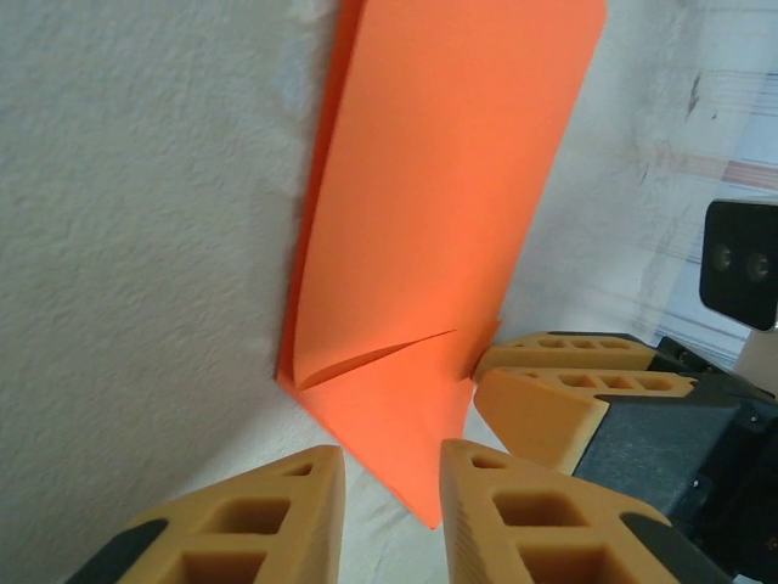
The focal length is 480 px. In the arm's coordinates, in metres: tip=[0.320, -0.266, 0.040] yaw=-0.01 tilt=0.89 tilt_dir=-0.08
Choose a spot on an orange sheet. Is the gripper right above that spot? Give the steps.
Orange sheet: pixel (450, 96)
Spot straight below the gripper: (308, 408)
Error right in the image ≈ 0.046 m
Error up in the image ≈ 0.061 m
Image right, in the arm's axes = (cos(yaw), sin(yaw)) = (cos(-0.01), sin(-0.01)) = (1.000, -0.010)
Image up, in the arm's axes = (-sin(yaw), cos(yaw)) = (0.010, 1.000)
Move = error right × image right + error up × image up = 0.046 × (1.000, -0.010) + 0.061 × (0.010, 1.000) = (0.047, 0.061) m
Target = tip + move = (0.320, -0.266) + (0.047, 0.061) = (0.367, -0.205) m
Distance to move = √(0.047² + 0.061²) = 0.077 m
Lined up (within 0.02 m)? 0.077 ≥ 0.02, so no
